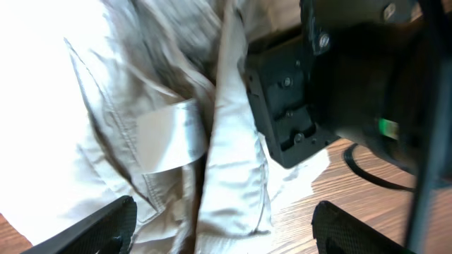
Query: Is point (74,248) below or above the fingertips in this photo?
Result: Below
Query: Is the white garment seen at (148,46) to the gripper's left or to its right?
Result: Left
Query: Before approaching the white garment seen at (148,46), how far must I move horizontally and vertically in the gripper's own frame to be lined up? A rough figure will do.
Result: 0.07m to the left, 0.05m up
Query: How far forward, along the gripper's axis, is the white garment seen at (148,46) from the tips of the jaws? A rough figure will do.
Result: ~0.13m
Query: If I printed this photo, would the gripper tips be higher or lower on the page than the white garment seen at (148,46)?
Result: Lower
